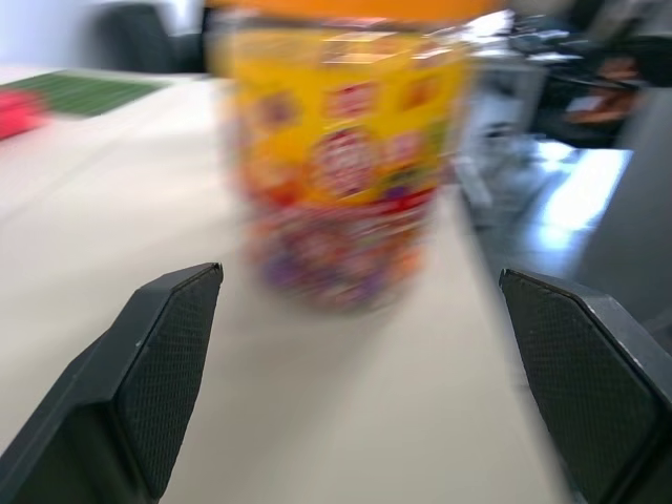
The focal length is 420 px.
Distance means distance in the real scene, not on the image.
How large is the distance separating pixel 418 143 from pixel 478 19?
5.5cm

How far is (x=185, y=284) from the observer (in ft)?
0.265

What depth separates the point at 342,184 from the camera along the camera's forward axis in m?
0.195

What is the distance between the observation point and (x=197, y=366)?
86 mm

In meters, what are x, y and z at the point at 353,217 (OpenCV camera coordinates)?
(0.009, -0.018, 0.208)

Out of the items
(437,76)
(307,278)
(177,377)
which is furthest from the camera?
(307,278)

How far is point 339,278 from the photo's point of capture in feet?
0.792

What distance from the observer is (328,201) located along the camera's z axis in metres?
0.202

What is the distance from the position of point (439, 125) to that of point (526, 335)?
12.4 cm

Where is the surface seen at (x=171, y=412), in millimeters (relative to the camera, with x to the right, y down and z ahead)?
(-28, 27, 71)

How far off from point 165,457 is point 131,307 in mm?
26

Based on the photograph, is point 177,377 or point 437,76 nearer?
point 177,377

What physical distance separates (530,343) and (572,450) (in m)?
0.022

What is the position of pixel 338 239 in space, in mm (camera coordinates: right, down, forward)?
(2, -7, 220)

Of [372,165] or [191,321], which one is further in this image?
[372,165]

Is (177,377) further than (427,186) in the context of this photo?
No

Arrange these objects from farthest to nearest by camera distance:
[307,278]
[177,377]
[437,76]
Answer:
[307,278], [437,76], [177,377]

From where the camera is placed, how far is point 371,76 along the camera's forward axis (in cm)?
16.4

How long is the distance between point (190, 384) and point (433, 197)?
168mm

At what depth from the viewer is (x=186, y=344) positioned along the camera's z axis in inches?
3.09

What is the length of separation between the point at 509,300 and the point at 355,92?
4.24 inches

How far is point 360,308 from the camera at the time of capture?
0.258 meters

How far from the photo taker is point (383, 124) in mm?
177
